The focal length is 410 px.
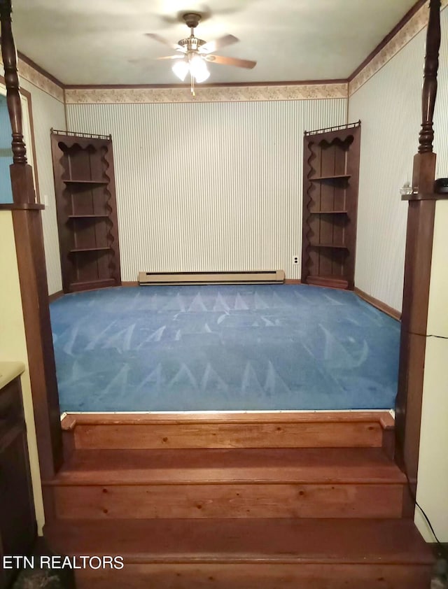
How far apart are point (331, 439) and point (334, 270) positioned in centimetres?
367

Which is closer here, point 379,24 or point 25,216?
point 25,216

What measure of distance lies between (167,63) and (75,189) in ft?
6.23

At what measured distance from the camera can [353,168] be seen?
15.8ft

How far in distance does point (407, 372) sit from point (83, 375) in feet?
5.92

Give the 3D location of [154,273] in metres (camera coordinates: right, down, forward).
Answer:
(-0.94, -0.29, 5.55)

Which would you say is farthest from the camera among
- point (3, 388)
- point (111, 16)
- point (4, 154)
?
point (4, 154)

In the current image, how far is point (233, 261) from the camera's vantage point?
18.2 feet

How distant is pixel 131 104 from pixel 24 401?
4.43 meters

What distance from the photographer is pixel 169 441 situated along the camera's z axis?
2006mm

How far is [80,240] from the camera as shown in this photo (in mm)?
5355

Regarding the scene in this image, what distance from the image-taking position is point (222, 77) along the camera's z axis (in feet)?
16.2

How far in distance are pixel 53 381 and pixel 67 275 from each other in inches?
136

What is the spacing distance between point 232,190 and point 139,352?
10.3ft

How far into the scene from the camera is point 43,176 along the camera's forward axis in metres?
4.63

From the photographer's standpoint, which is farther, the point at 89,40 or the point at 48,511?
the point at 89,40

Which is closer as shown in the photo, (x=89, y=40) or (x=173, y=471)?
(x=173, y=471)

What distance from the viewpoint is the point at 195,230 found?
216 inches

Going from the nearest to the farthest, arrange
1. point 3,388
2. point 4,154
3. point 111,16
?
point 3,388 < point 111,16 < point 4,154

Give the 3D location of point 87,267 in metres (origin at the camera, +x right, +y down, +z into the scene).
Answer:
(-1.80, -0.36, 5.45)

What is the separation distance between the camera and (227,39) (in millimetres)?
3242

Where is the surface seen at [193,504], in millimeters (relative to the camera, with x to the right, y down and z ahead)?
(-138, 952, 1864)

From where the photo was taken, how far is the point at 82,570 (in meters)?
1.69
